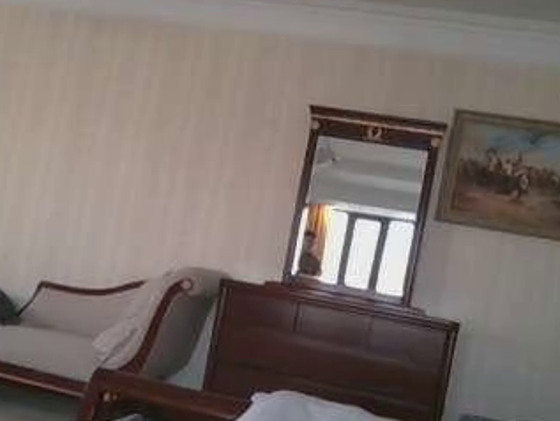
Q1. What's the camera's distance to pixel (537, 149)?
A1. Close to 368.2 centimeters.

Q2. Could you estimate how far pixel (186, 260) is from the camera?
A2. Around 390.3 centimeters.

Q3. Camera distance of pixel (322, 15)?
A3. About 397.1 centimeters.

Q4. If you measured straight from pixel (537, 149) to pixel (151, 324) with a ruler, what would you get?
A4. Straight line: 217.0 centimeters.

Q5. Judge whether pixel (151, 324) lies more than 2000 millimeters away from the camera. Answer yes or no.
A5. Yes.

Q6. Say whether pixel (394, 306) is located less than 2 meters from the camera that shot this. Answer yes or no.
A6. No.

